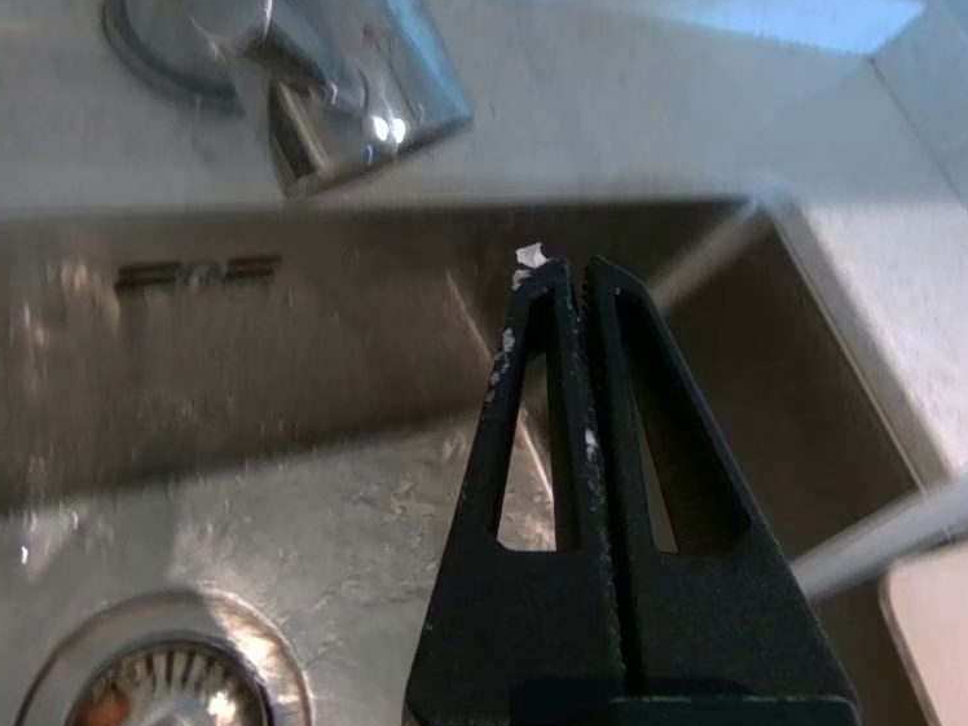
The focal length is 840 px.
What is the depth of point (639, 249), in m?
0.421
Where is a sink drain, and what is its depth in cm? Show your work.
Location: (168, 690)
Edge pixels: (36, 682), (300, 682)
Size in pixels = 300 - 36 = 264 px
Actual size ≈ 11.2 cm
Distance = focal length × actual size / size in pixels = 840 × 11.2 / 264 = 35.6 cm
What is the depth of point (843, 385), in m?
0.391
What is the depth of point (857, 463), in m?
0.384
